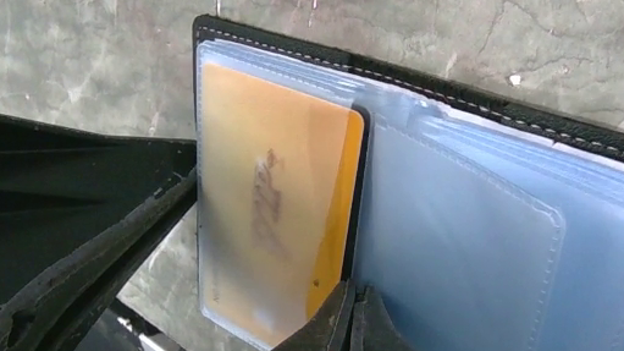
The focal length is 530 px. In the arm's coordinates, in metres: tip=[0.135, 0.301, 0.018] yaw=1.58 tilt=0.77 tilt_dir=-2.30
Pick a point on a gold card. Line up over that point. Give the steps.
Gold card: at (281, 138)
Where the gripper would land: (356, 293)
Gap right in the picture ≈ -0.022 m
Gap up in the picture ≈ 0.042 m
Picture right, in the arm's axes = (cos(yaw), sin(yaw)) = (cos(1.58), sin(1.58)) = (-0.009, 1.000)
Picture up, in the arm's axes = (-sin(yaw), cos(yaw)) = (-1.000, -0.009)
Move = gap right · picture right + gap up · picture up = -0.022 · (-0.009, 1.000) + 0.042 · (-1.000, -0.009) = (-0.042, -0.022) m
New position = tip + move = (0.135, 0.301) + (-0.042, -0.022) = (0.093, 0.279) m
Distance to move = √((-0.042)² + (-0.022)²) = 0.047 m
Lined up before moving (within 0.02 m)? 0.047 ≥ 0.02, so no
